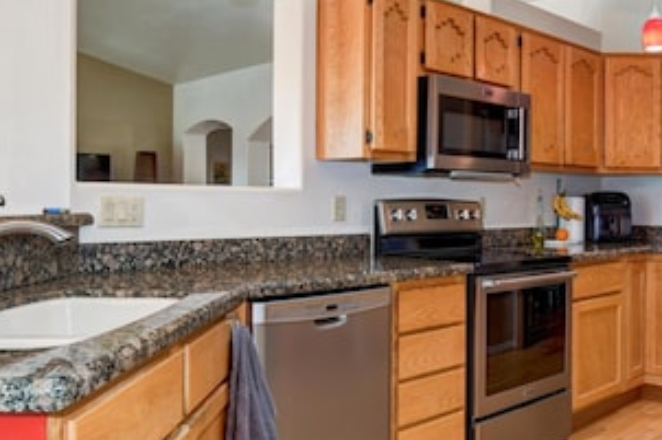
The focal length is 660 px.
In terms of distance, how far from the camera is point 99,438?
113 centimetres

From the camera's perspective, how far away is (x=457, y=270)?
2549 millimetres

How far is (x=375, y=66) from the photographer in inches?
107

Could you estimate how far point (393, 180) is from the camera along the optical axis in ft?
10.7

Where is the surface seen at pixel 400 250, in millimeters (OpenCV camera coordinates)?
(341, 140, 3097)

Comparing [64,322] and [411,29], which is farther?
[411,29]

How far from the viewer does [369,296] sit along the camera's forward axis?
2.27m

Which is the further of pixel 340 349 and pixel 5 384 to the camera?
pixel 340 349

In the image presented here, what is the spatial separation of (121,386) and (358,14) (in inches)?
77.2

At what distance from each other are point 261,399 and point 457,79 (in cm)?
173

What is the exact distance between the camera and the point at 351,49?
278 centimetres

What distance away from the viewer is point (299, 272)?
2331 mm

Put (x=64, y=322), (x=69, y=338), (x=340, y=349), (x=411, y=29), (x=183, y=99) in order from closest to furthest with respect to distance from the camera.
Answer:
(x=69, y=338) → (x=64, y=322) → (x=340, y=349) → (x=411, y=29) → (x=183, y=99)

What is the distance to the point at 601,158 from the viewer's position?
3918 mm

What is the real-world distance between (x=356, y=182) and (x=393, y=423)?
3.77ft

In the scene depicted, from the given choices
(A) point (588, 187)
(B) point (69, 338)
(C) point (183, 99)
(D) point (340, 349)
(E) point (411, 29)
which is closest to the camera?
(B) point (69, 338)

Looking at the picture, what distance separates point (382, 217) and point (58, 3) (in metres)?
1.56

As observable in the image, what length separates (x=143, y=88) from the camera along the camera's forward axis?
29.4ft

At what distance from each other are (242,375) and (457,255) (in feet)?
4.82

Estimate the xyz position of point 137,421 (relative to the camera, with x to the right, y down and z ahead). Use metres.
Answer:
(-0.34, 0.36, 1.28)

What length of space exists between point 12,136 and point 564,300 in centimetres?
232

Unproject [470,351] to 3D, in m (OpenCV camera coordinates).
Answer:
(0.57, 0.53, 2.63)

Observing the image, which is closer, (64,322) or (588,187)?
(64,322)
